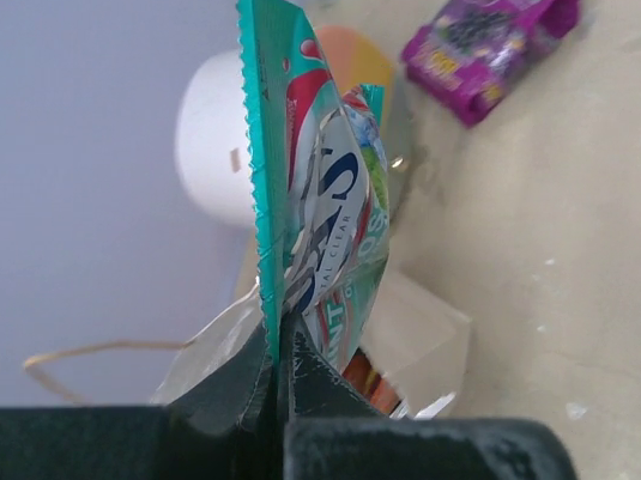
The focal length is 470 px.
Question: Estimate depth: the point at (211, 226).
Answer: 75.0 centimetres

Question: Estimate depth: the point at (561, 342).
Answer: 48.4 centimetres

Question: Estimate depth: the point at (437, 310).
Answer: 52.9 centimetres

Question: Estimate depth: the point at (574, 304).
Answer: 48.3 centimetres

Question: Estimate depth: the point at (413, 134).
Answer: 63.5 centimetres

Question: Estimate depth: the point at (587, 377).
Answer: 46.4 centimetres

